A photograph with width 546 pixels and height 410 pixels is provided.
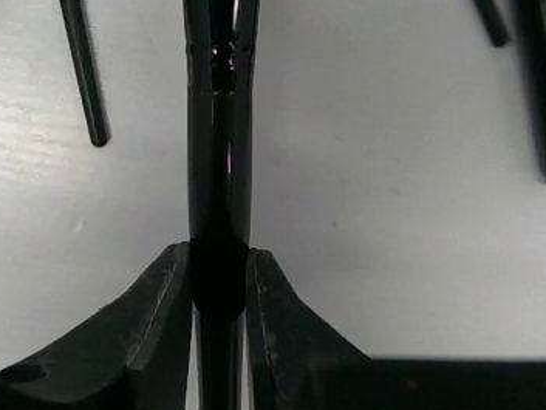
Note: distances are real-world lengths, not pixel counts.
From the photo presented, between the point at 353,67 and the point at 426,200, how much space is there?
45 millimetres

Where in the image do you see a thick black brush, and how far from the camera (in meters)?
(218,44), 0.115 meters

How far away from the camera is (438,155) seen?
171mm

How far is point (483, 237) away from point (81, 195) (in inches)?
4.59

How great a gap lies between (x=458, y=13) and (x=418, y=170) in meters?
0.043

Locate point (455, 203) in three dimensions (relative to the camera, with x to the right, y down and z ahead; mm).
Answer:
(52, -1, 177)

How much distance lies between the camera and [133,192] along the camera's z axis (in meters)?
0.163

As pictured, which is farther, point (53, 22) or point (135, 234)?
point (135, 234)

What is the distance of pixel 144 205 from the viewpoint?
16.4 cm

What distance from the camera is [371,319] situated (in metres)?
0.187

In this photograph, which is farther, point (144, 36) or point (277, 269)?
point (144, 36)

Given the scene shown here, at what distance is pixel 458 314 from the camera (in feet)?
0.625

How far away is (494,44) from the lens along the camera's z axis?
16.1cm

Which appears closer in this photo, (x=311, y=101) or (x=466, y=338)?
(x=311, y=101)

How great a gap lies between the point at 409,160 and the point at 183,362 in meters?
0.087

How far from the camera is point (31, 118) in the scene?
0.152m

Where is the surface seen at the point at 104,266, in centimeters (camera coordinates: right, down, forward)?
(-4.8, 1.7, 16.9)

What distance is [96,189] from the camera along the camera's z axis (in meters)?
0.161
